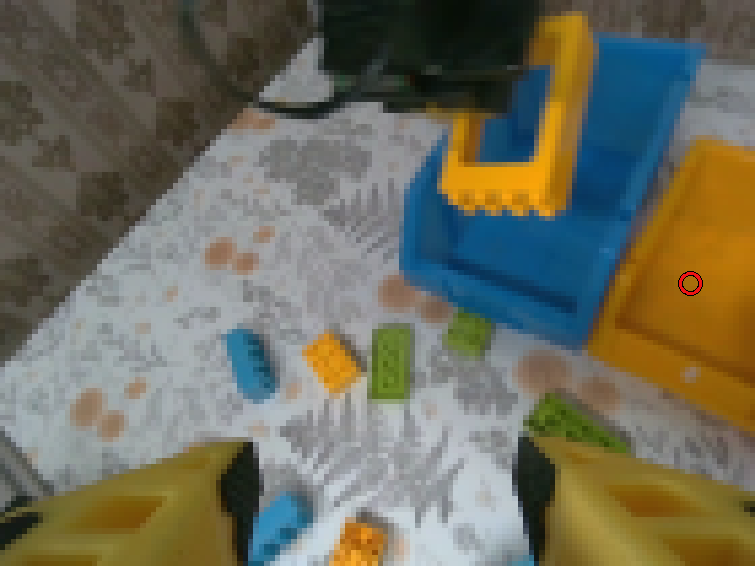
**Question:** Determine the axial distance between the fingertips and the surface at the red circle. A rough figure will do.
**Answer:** About 261 millimeters.

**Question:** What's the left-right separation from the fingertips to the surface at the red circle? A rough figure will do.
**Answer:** Right by 250 millimeters.

